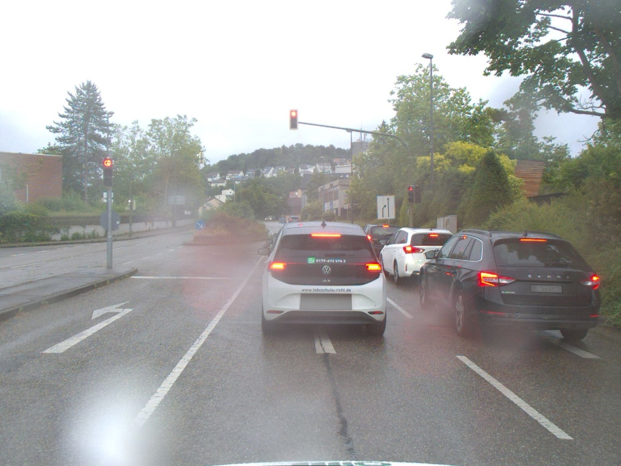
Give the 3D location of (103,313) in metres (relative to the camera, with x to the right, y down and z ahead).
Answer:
(-3.53, 1.30, 10.69)

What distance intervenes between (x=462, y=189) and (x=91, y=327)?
80.1 feet

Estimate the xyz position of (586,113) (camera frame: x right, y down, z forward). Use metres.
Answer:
(7.03, -2.89, 15.93)

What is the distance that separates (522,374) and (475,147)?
150 feet

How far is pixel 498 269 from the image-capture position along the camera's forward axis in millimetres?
8194

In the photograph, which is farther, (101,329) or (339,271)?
(101,329)

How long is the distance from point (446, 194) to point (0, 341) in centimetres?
2668

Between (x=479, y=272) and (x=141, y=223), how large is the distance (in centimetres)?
5940

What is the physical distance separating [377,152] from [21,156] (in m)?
46.8

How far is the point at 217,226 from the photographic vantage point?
130ft

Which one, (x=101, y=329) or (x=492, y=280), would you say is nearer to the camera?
(x=492, y=280)

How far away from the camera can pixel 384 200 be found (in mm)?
43672

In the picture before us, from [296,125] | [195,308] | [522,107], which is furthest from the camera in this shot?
[296,125]

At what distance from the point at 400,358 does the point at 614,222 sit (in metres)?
7.70

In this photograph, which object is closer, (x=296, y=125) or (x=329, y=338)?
(x=329, y=338)

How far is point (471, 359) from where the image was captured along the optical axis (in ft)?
24.5

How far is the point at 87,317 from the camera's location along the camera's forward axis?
10.1m

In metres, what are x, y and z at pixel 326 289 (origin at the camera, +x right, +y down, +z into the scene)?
(0.21, 0.71, 8.26)

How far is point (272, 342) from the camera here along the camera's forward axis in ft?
27.2

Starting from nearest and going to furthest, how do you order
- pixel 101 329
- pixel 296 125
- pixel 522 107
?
pixel 101 329 → pixel 522 107 → pixel 296 125

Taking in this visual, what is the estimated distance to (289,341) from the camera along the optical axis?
8.20m

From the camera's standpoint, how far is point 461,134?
62.2 m

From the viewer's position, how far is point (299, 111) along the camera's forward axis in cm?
3177
